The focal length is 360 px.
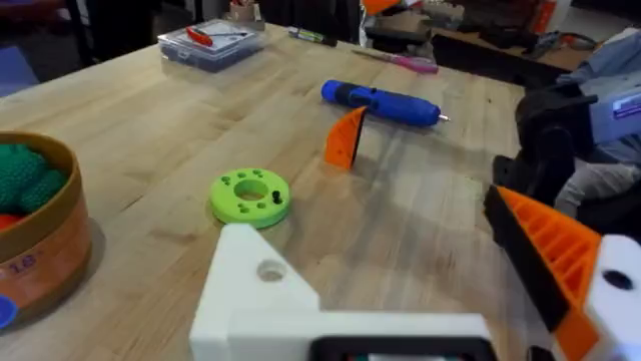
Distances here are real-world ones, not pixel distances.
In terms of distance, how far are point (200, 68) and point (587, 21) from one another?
82.46 inches

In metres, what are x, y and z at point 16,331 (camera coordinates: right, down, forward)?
(-0.225, 0.110, 0.272)

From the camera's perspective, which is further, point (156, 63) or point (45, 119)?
point (156, 63)

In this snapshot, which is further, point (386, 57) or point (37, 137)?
point (386, 57)

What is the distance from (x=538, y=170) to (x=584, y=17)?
2.072 meters

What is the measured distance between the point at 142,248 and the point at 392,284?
0.242 m

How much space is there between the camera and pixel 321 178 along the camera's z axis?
1.553ft

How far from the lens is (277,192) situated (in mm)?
396

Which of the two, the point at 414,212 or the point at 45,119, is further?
the point at 45,119

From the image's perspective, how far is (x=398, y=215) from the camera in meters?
0.437

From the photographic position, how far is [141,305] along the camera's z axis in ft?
0.992

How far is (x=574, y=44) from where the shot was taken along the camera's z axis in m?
1.750

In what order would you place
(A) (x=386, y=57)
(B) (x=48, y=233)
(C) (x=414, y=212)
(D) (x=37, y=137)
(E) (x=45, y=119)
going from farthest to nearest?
(A) (x=386, y=57) > (E) (x=45, y=119) > (C) (x=414, y=212) > (D) (x=37, y=137) > (B) (x=48, y=233)

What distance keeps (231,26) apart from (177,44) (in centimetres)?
16.3

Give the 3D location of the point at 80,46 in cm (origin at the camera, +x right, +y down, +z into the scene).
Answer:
(-157.0, -91.0, 241.3)

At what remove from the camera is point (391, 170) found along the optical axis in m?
0.510

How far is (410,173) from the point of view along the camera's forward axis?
0.510m

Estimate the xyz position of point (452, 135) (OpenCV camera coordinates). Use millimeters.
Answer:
(228, -82, 617)

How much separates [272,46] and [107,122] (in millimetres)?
457

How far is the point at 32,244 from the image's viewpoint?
241 mm

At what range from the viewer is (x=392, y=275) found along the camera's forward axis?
1.192 ft

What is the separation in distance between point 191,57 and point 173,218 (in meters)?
0.422

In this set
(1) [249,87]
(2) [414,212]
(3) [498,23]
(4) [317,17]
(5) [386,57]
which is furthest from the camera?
(3) [498,23]
